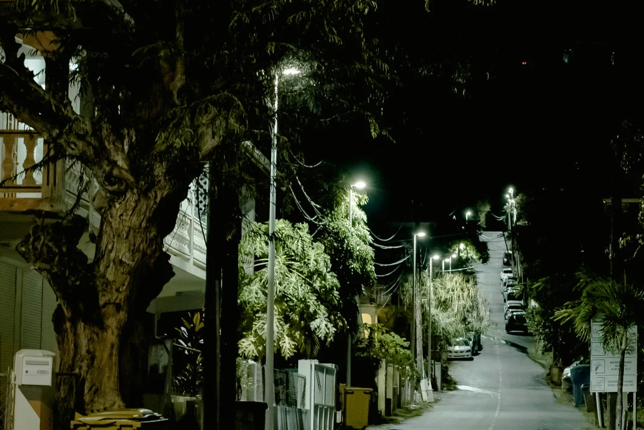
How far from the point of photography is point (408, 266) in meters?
67.6

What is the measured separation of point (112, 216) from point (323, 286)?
52.6 ft

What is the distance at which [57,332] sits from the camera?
1755 centimetres

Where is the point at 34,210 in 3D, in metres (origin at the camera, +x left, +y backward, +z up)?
(4.31, -19.40, 0.06)

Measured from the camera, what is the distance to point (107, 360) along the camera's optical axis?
16932 mm

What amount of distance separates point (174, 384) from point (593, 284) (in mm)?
12016

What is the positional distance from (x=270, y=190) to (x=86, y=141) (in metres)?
9.11

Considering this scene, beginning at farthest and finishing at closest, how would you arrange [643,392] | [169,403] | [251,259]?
[643,392], [251,259], [169,403]

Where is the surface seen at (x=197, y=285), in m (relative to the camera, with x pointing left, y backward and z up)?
(3.02, -30.94, -1.75)

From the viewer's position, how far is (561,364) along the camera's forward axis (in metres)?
68.4

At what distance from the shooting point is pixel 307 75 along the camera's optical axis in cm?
1839

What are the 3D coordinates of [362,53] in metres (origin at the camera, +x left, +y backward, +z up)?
(-0.59, -17.71, 2.29)

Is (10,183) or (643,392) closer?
(10,183)

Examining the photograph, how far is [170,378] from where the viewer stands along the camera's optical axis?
2949 centimetres

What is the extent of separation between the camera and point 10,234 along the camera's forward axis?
2061 cm

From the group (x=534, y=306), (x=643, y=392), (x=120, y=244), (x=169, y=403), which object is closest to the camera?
(x=120, y=244)

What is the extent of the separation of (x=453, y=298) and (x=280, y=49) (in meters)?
57.3

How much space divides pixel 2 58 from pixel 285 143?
4052 millimetres

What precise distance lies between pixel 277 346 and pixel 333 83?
607 inches

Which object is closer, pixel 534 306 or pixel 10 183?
pixel 10 183

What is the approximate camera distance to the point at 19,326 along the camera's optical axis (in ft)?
74.7

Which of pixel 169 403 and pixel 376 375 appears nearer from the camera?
pixel 169 403

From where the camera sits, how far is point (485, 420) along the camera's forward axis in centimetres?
4757
